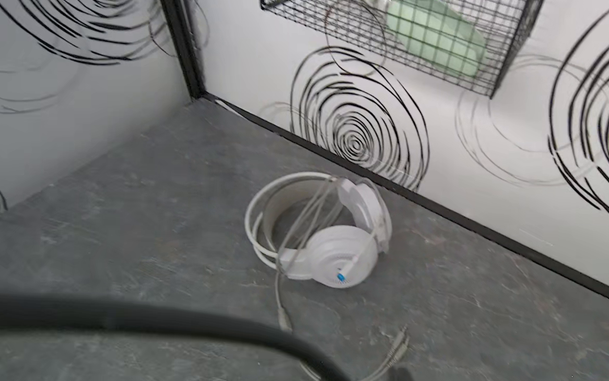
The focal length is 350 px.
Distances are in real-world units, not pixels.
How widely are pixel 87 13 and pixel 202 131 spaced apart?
0.26 meters

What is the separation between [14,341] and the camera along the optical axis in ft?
1.64

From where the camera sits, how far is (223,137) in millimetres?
749

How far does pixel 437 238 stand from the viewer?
1.783 feet

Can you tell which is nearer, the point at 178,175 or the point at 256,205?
the point at 256,205

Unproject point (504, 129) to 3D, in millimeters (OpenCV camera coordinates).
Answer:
(295, -85, 472)

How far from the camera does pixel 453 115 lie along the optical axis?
1.701 feet

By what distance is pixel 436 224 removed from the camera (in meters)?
0.56

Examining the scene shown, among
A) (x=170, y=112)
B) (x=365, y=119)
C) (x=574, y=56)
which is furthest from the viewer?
(x=170, y=112)

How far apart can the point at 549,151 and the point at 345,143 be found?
0.37 meters

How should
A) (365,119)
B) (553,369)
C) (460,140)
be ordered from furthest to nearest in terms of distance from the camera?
(365,119) → (460,140) → (553,369)

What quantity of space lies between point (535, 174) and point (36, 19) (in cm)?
81.7

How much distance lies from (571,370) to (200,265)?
1.703ft

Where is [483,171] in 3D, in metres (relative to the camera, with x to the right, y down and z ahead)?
(0.293, -0.030, 0.530)

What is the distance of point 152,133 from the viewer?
77.0 centimetres

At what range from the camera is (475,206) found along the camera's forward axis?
1.881ft

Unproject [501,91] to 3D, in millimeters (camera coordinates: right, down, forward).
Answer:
(276, -130, 447)

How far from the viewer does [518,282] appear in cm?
48.0

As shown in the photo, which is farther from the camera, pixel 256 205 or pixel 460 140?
pixel 256 205

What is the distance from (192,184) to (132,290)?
7.70 inches

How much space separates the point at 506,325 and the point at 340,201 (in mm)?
312

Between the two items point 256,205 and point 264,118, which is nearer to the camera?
point 256,205

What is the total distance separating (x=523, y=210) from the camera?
51.6 centimetres
